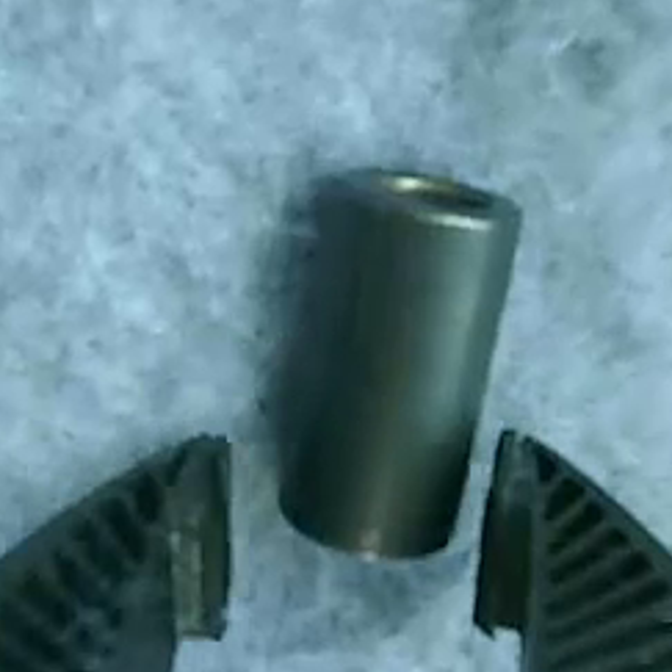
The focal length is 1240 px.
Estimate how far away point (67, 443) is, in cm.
12.6
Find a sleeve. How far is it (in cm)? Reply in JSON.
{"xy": [396, 363], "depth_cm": 11.4}
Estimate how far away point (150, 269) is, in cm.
12.2
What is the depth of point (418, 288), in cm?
11.2
